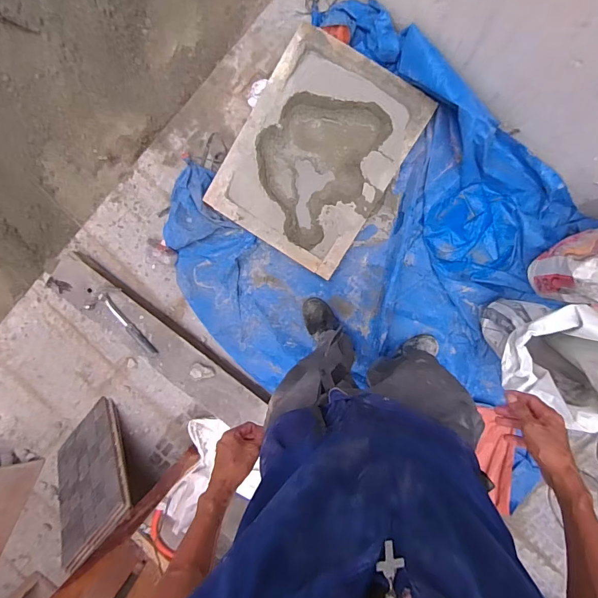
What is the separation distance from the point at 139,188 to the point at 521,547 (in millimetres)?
1771

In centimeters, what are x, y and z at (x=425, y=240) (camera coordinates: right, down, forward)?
(42.1, -19.5, 131.1)

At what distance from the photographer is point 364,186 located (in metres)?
1.270

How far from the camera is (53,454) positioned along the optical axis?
1518 mm

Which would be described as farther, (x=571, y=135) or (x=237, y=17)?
(x=237, y=17)

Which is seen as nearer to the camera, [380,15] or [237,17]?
[380,15]

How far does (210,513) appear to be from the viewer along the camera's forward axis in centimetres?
52.2

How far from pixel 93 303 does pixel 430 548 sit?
1347 millimetres

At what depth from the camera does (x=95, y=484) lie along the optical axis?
1279mm

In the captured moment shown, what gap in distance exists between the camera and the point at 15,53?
4.561ft

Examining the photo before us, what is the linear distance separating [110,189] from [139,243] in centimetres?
22.8

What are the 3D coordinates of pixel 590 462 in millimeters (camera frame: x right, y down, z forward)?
(980, 551, 1310)

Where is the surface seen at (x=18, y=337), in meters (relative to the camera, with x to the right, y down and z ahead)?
(-1.030, 0.144, 1.498)

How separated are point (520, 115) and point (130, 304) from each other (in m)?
1.319

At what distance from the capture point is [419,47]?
111.1 centimetres

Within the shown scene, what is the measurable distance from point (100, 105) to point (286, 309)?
0.949 m

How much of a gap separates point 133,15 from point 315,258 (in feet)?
3.354

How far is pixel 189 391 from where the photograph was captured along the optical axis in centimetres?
133.5

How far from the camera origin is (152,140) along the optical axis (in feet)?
4.660

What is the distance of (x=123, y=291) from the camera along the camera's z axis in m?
1.342

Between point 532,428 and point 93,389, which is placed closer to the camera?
point 532,428

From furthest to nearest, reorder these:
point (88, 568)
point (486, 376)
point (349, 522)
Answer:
point (486, 376), point (88, 568), point (349, 522)

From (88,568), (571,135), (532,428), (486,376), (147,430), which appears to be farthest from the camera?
(147,430)
